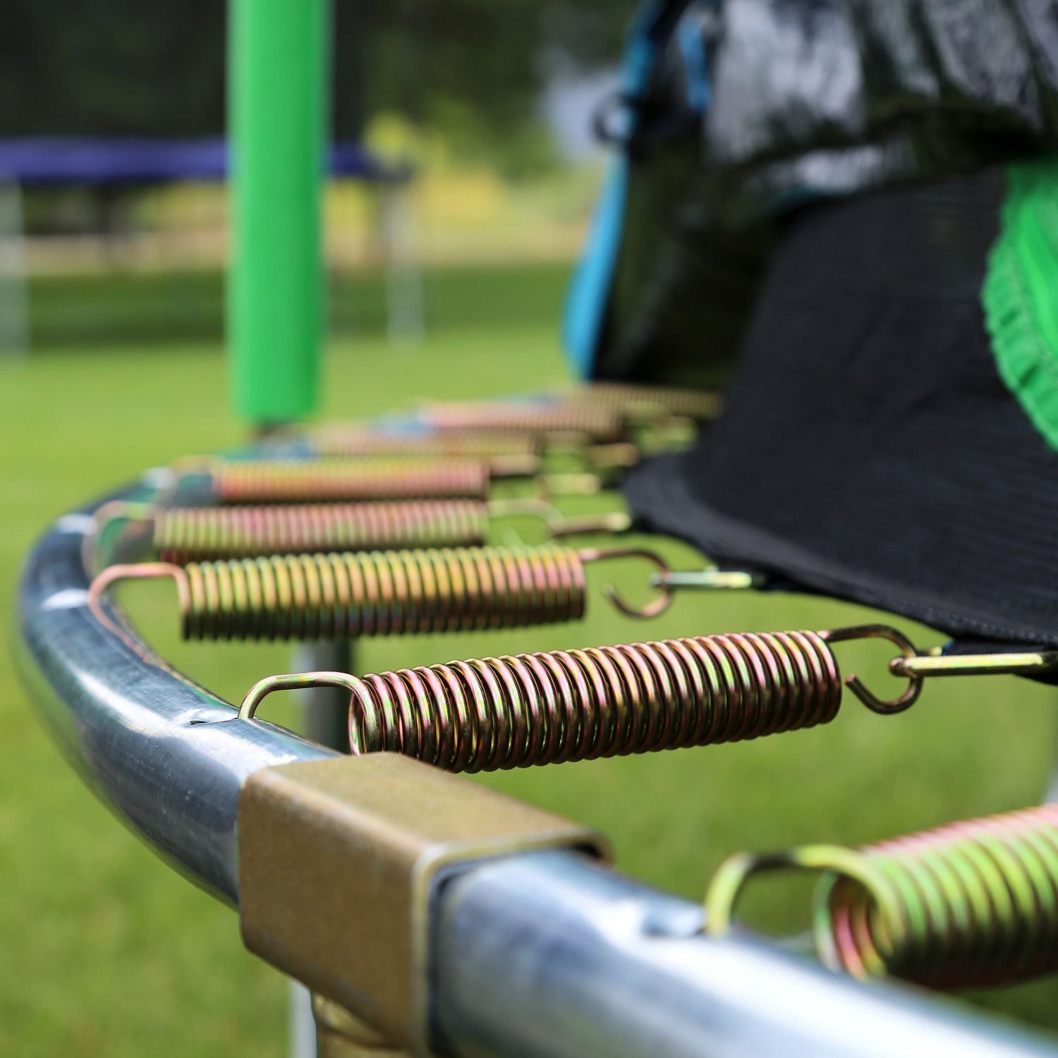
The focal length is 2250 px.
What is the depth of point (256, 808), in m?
0.394
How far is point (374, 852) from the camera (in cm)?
36.4
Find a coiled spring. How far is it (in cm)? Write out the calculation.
Position in the image: (587, 700)
Endpoints: (245, 716), (837, 683)
Apparent size = sqrt((837 - 245)^2 + (716 - 683)^2) = 593 px
Physical size ≈ 12.5 cm
Distance = focal length * physical size / apparent size = 2250 * 12.5 / 593 = 47.4 cm
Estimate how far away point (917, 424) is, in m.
0.648
